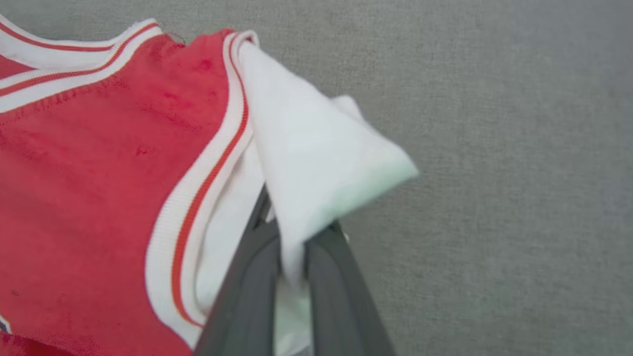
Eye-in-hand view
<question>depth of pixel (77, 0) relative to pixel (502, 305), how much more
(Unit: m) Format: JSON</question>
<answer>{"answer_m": 0.076}</answer>
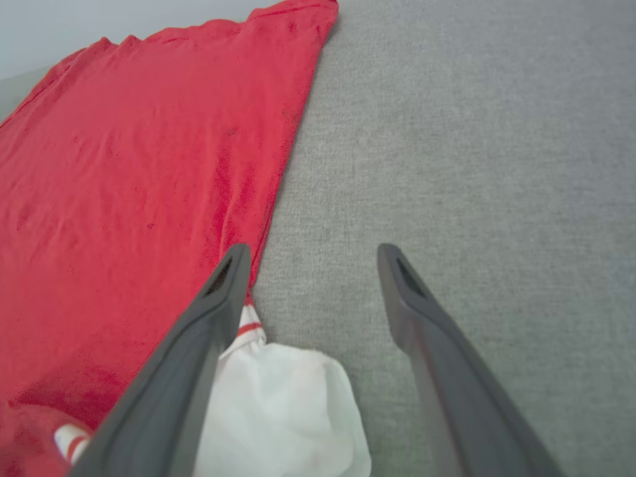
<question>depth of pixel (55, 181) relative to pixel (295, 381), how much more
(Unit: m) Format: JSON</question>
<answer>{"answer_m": 0.107}</answer>
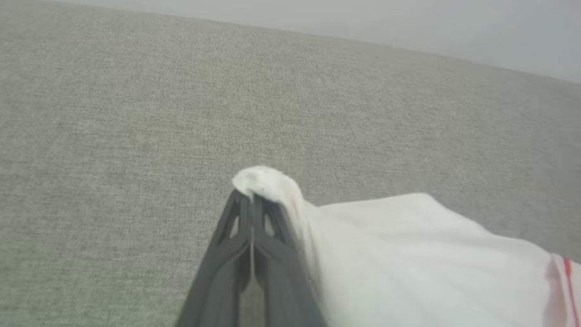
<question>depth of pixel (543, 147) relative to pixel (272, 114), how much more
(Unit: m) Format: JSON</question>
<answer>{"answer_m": 0.045}</answer>
